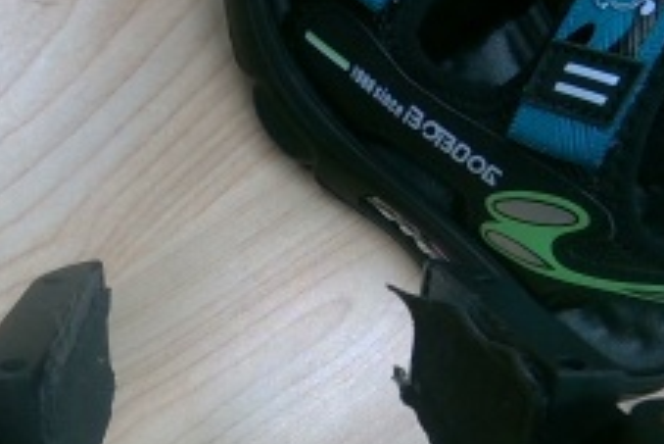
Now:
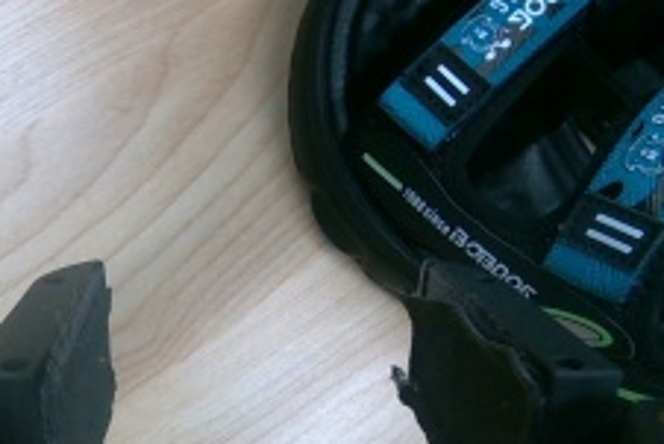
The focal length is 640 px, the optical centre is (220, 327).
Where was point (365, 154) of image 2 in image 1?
[308, 32]
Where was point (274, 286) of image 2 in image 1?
[215, 197]
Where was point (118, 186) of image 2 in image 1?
[41, 88]
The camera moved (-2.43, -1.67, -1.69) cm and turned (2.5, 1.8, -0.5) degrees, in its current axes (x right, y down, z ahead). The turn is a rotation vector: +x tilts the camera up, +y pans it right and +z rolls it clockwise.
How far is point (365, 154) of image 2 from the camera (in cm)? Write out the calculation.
In image 1: (308, 32)
Lens distortion: small
Without the rotation = (308, 32) rotated by (-2.5, -1.8, 0.5) degrees = (289, 67)
Shift in y = 67 - 154 = -87 px
Pixels from centre = 67 - 327 = -260 px
Depth = (focal length * move down - pixels from centre * move ahead) / shift = (640 * (-1.67) - (-260) * (-1.69)) / (-87) = (-1068.8 - 439.4) / (-87) = -1508.2 / (-87) = 17.3 cm
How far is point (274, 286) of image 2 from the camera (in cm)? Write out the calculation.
In image 1: (215, 197)
Lens distortion: small
Without the rotation = (215, 197) rotated by (-2.5, -1.8, 0.5) degrees = (196, 226)
Shift in x = 196 - 274 = -78 px
Pixels from centre = 196 - 220 = -24 px
Depth = (focal length * move right - pixels from centre * move ahead) / shift = (640 * (-2.43) - (-24) * (-1.69)) / (-78) = (-1555.2 - 40.56) / (-78) = -1595.76 / (-78) = 20.5 cm
